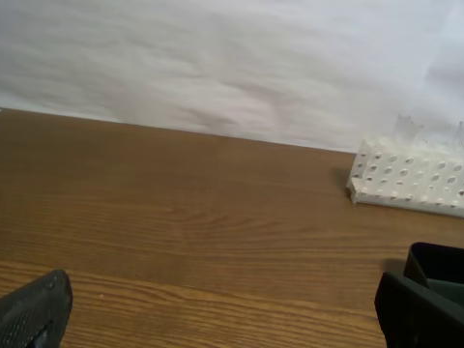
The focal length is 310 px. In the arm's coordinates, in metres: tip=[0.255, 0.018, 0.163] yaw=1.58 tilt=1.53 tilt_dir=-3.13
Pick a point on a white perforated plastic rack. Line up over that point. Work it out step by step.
White perforated plastic rack: pixel (412, 174)
Going straight down, the gripper lands: below the picture
Error right in the picture ≈ 0.272 m
Error up in the picture ≈ 0.328 m
Picture right, in the arm's axes = (cos(yaw), sin(yaw)) = (cos(1.58), sin(1.58)) = (-0.009, 1.000)
Picture up, in the arm's axes = (-sin(yaw), cos(yaw)) = (-1.000, -0.009)
Move = error right × picture right + error up × picture up = 0.272 × (-0.009, 1.000) + 0.328 × (-1.000, -0.009) = (-0.330, 0.269) m
New position = tip + move = (0.255, 0.018) + (-0.330, 0.269) = (-0.075, 0.287) m
Distance to move = √((-0.330)² + 0.269²) = 0.426 m
Lined up to begin with (within 0.02 m)? 0.426 ≥ 0.02, so no
